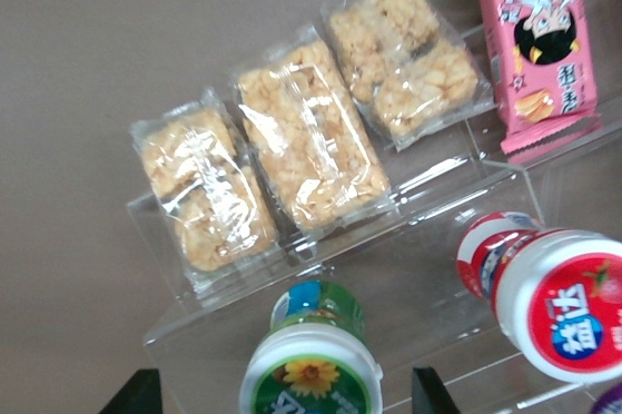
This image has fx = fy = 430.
Question: Does the left side of the frame lie nearer to the red-lidded bottle at pixel (580,314) than the right side does?
Answer: no

Question: For the shortest reach from an image edge to the red-lidded bottle at pixel (580,314), should the arm enter from the right or left edge?
Answer: right

